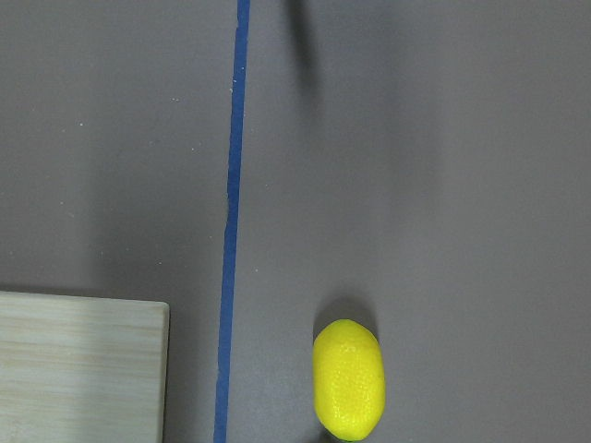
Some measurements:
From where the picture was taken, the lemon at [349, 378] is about 12 inches away.
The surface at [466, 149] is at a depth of 14 inches.
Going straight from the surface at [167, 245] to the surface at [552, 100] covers 13 inches.
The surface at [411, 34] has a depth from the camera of 14 inches.
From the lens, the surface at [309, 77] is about 14 inches away.
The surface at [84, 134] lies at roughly 14 inches from the camera.
